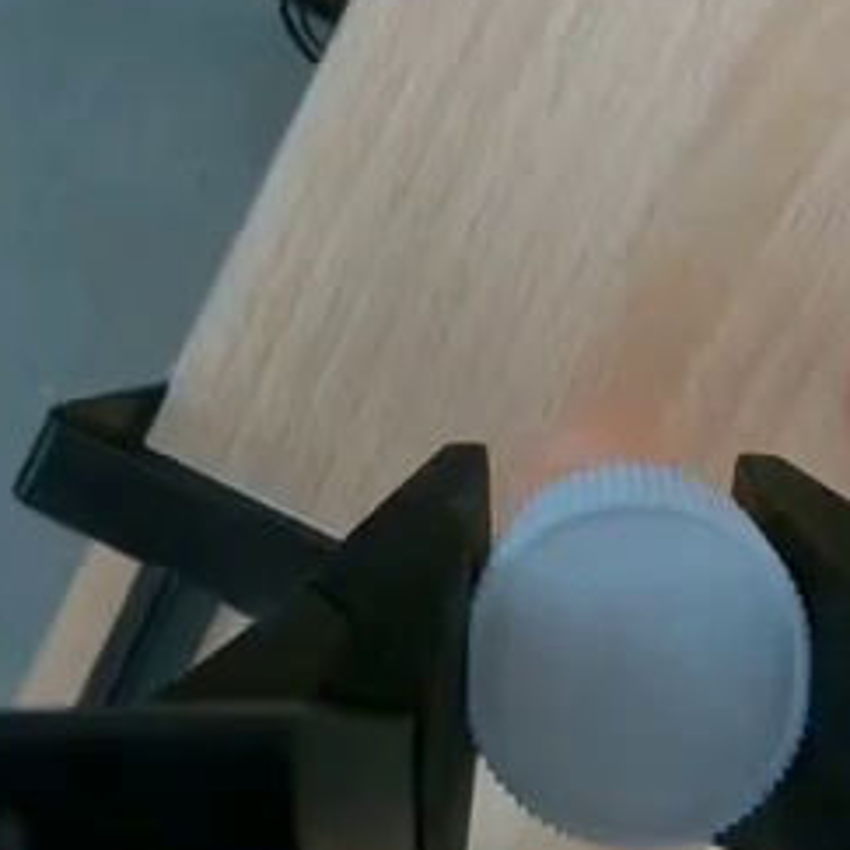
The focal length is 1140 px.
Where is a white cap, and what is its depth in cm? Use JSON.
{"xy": [634, 620], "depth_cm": 8.2}
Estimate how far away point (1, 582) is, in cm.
102.2
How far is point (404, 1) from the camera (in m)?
0.16
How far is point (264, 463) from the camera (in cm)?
15.8
